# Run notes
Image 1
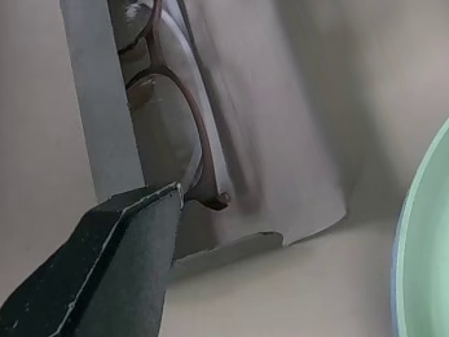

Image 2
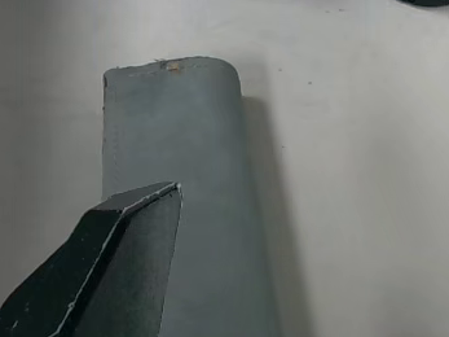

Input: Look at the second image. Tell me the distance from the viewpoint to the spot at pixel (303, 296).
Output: About 6.3 inches
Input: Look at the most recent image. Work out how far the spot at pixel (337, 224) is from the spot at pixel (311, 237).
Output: About 0.4 inches
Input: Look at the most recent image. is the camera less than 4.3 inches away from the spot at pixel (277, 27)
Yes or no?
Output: No
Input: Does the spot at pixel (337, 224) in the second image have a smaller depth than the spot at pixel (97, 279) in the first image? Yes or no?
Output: No
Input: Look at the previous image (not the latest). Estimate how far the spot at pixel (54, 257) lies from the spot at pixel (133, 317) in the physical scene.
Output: About 0.6 inches
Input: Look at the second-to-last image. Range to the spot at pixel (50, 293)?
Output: About 2.6 inches
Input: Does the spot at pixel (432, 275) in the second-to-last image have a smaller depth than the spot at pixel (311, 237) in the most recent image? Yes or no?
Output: Yes
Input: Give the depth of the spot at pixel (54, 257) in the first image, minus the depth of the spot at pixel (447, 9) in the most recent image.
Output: -5.2 inches
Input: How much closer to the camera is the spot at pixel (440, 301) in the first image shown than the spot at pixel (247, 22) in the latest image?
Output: 2.6 inches
